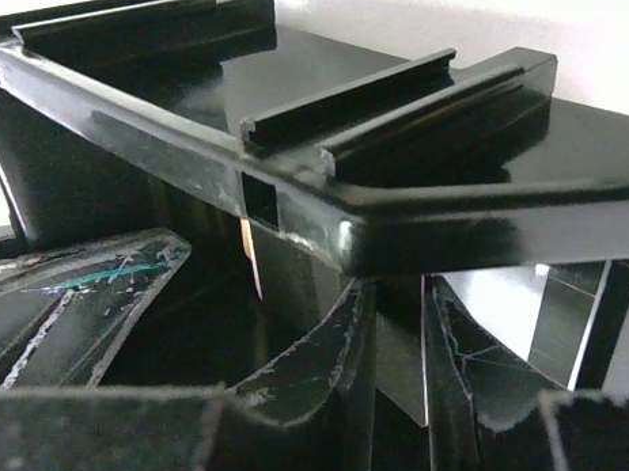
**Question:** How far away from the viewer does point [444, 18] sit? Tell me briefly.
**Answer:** 6.0 inches or so.

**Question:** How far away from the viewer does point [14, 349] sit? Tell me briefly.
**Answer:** 7.1 inches or so.

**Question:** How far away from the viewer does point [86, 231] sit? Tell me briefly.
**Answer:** 7.6 inches or so.

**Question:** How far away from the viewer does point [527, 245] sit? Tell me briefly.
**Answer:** 2.7 inches or so.

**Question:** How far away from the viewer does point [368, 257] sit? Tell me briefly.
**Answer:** 2.7 inches or so.

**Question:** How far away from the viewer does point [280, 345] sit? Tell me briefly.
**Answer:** 8.5 inches or so.

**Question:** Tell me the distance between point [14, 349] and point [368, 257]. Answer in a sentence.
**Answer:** They're about 5.8 inches apart.

